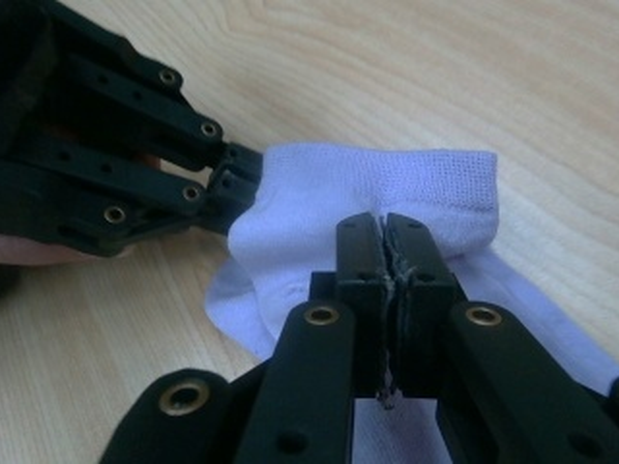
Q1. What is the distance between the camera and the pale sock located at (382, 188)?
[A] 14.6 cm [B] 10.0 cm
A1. [B]

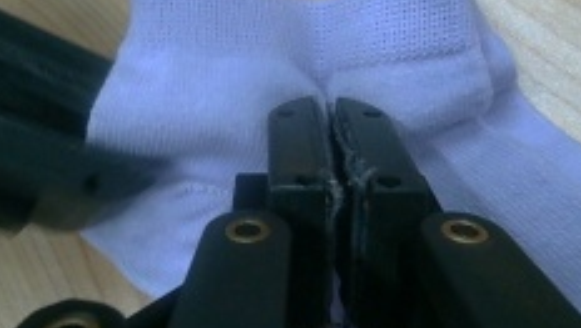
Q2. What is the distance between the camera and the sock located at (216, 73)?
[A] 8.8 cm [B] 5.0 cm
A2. [A]

